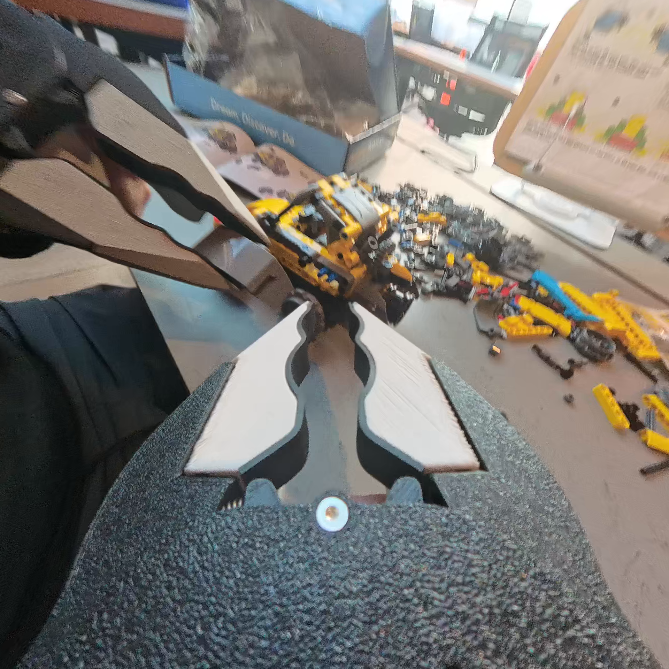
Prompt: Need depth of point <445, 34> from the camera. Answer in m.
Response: 3.448

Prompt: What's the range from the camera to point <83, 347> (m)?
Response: 0.284

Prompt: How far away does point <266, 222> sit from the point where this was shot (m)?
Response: 0.215

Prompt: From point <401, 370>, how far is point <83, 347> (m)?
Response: 0.336

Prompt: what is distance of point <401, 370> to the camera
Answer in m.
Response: 0.092

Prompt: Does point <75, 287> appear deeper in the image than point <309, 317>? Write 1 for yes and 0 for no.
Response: 1

